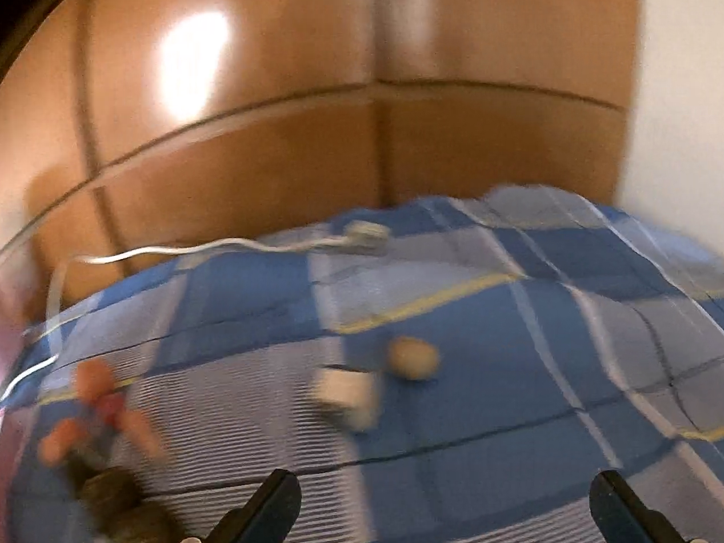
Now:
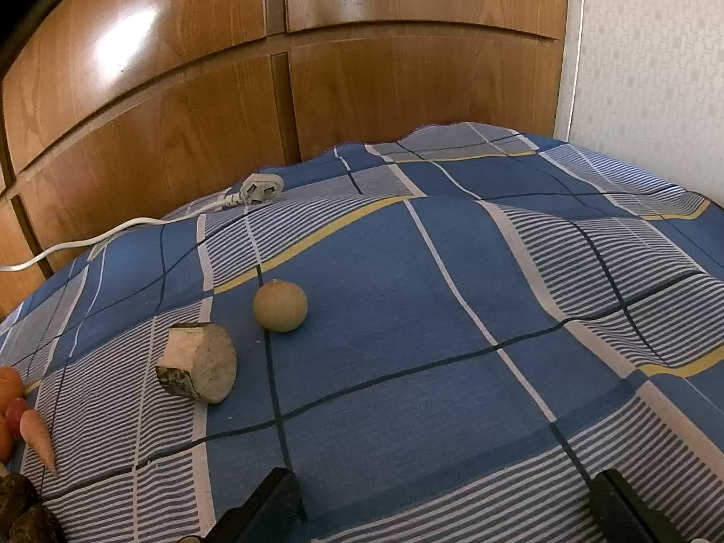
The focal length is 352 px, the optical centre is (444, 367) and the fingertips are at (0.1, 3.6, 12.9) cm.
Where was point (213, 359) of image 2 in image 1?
[368, 400]
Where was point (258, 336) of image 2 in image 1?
[392, 381]
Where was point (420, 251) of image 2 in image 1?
[521, 325]
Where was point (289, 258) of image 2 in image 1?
[411, 316]
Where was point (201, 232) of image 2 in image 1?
[313, 272]
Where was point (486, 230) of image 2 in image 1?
[571, 312]
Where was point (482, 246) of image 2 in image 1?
[568, 325]
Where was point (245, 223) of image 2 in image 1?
[360, 272]
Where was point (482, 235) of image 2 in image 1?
[568, 316]
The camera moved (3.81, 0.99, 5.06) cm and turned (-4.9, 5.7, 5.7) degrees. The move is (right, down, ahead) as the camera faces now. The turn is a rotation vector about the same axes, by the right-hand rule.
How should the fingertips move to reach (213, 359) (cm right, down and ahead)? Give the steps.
Match in image 1: (368, 400)
Lens distortion: too large to triangulate
Depth by eye ≈ 12.1 cm
Right of the camera ≈ -9.4 cm
Down from the camera ≈ -0.3 cm
Offset = (right, down, depth) − fingertips = (-9.4, -0.3, 12.1) − (0.1, 3.6, 12.9) = (-9.5, -3.9, -0.8) cm
Between the fingers? no
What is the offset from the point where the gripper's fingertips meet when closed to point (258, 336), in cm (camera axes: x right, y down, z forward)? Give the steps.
Match in image 1: (392, 381)
Lens distortion: too large to triangulate
Depth by eye ≈ 15.5 cm
Right of the camera ≈ -9.1 cm
Down from the camera ≈ -1.5 cm
Offset = (right, down, depth) − fingertips = (-9.1, -1.5, 15.5) − (0.1, 3.6, 12.9) = (-9.2, -5.1, 2.6) cm
Between the fingers? no
